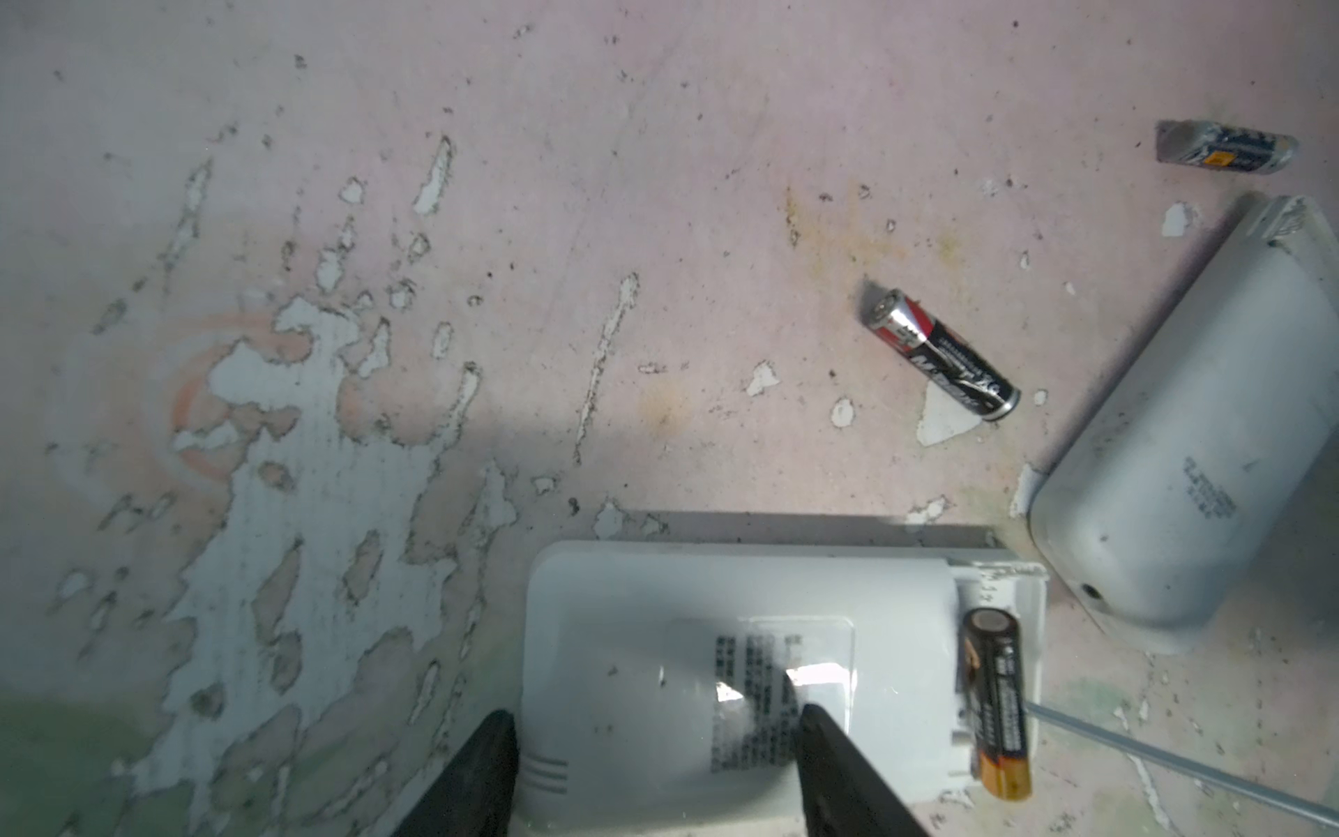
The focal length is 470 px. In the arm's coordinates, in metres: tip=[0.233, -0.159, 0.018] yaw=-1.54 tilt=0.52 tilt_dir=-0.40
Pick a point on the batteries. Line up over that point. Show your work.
Batteries: at (996, 703)
Spot straight below the gripper: (647, 729)
Error right in the picture ≈ 0.079 m
Error up in the picture ≈ -0.001 m
Picture right, in the arm's axes = (cos(yaw), sin(yaw)) = (cos(-1.54), sin(-1.54)) = (0.031, -1.000)
Picture up, in the arm's axes = (-sin(yaw), cos(yaw)) = (1.000, 0.031)
Move = error right × picture right + error up × picture up = 0.079 × (0.031, -1.000) + (-0.001) × (1.000, 0.031) = (0.001, -0.079) m
New position = tip + move = (0.233, -0.159) + (0.001, -0.079) = (0.234, -0.238) m
Length of the move = √(0.001² + (-0.079)²) = 0.079 m
Lined up before the move (within 0.02 m)? 0.079 ≥ 0.02, so no
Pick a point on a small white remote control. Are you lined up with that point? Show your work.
Small white remote control: at (724, 616)
Spot straight below the gripper: (647, 729)
Error right in the picture ≈ 0.015 m
Error up in the picture ≈ 0.021 m
Picture right, in the arm's axes = (cos(yaw), sin(yaw)) = (cos(-1.54), sin(-1.54)) = (0.031, -1.000)
Picture up, in the arm's axes = (-sin(yaw), cos(yaw)) = (1.000, 0.031)
Move = error right × picture right + error up × picture up = 0.015 × (0.031, -1.000) + 0.021 × (1.000, 0.031) = (0.021, -0.014) m
New position = tip + move = (0.233, -0.159) + (0.021, -0.014) = (0.254, -0.173) m
Length of the move = √(0.021² + (-0.014)²) = 0.025 m
Lined up (within 0.02 m)? 0.025 ≥ 0.02, so no
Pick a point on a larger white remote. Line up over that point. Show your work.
Larger white remote: at (1188, 448)
Spot straight below the gripper: (647, 729)
Error right in the picture ≈ 0.144 m
Error up in the picture ≈ 0.053 m
Picture right, in the arm's axes = (cos(yaw), sin(yaw)) = (cos(-1.54), sin(-1.54)) = (0.031, -1.000)
Picture up, in the arm's axes = (-sin(yaw), cos(yaw)) = (1.000, 0.031)
Move = error right × picture right + error up × picture up = 0.144 × (0.031, -1.000) + 0.053 × (1.000, 0.031) = (0.057, -0.142) m
New position = tip + move = (0.233, -0.159) + (0.057, -0.142) = (0.290, -0.301) m
Length of the move = √(0.057² + (-0.142)²) = 0.153 m
Lined up before the move (within 0.02 m)? 0.153 ≥ 0.02, so no
